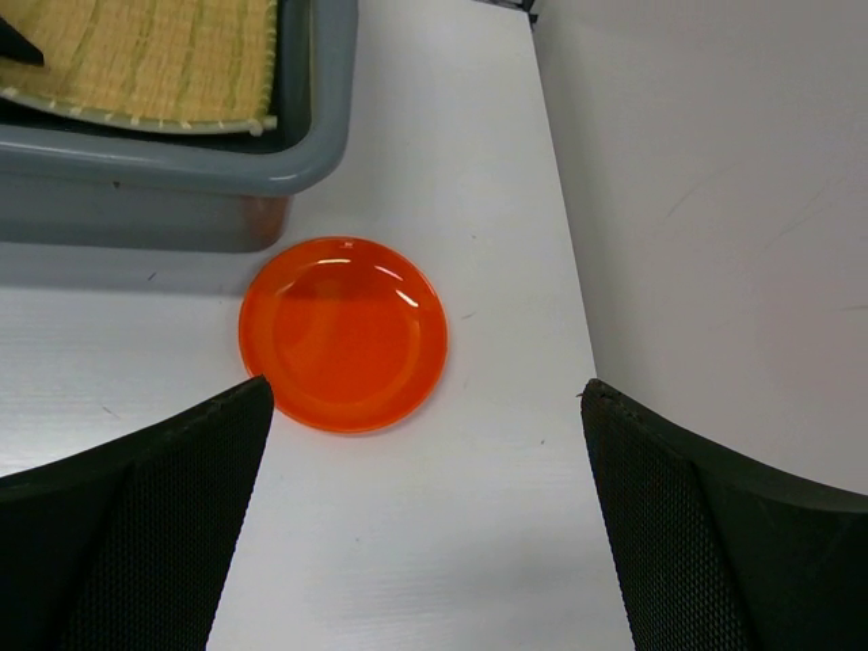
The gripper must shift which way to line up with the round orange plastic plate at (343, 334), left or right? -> Left
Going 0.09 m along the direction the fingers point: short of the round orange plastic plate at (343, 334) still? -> Yep
